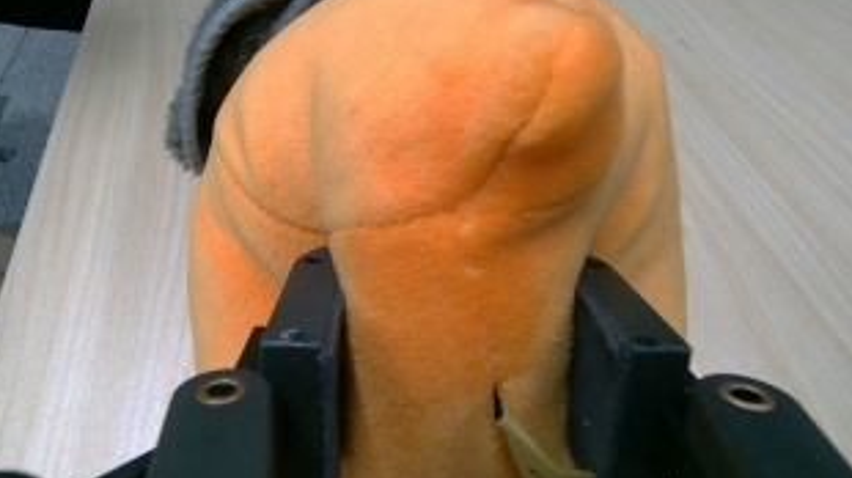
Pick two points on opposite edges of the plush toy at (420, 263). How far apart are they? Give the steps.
Real size ≈ 9.8 cm
Edge pixels: (191, 263), (682, 263)
Size in pixels = 682 − 191 = 491 px
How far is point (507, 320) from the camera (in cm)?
8.3
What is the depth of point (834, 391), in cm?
19.9
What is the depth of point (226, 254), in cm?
10.6
